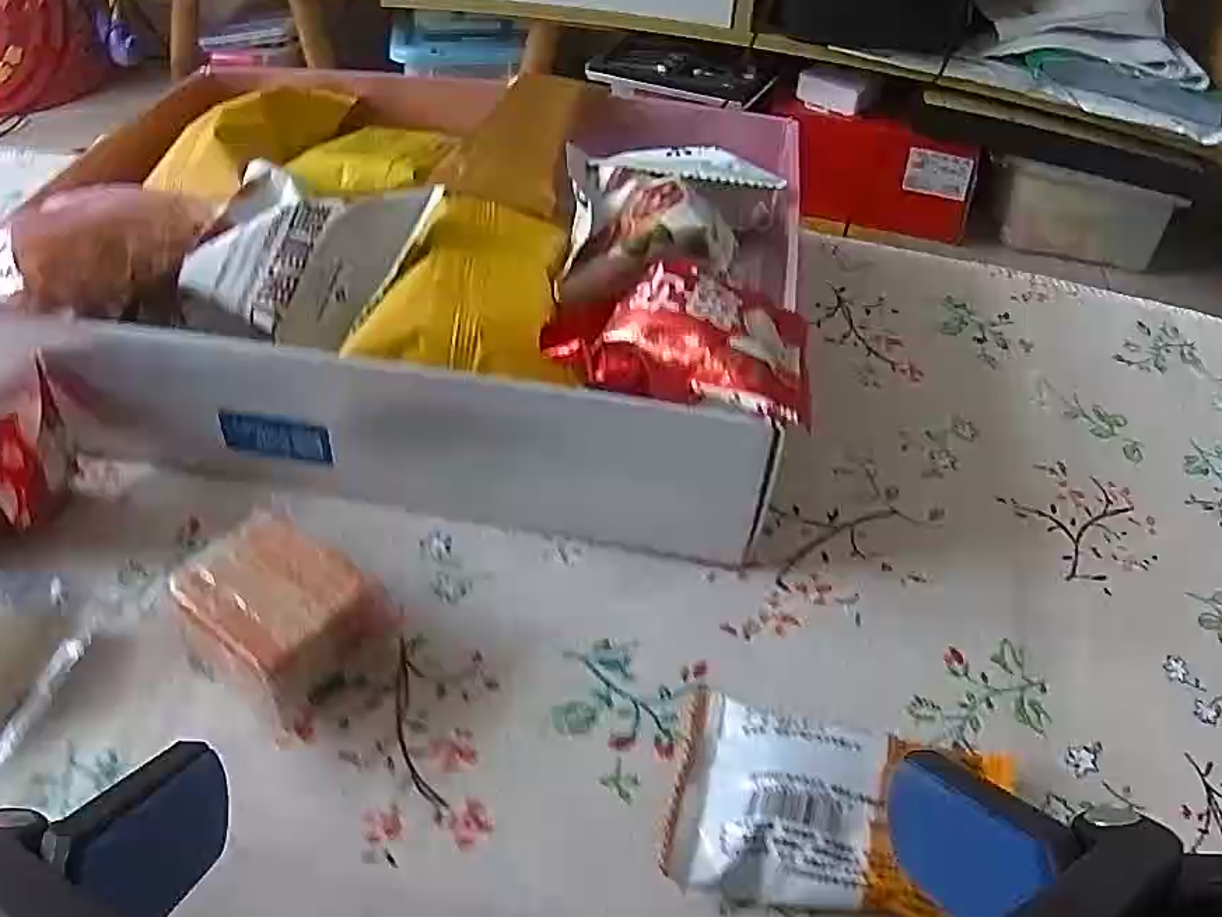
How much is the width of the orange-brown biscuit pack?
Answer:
4.9 cm
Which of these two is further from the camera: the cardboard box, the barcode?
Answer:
the cardboard box
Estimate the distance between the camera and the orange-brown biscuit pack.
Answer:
21.5 cm
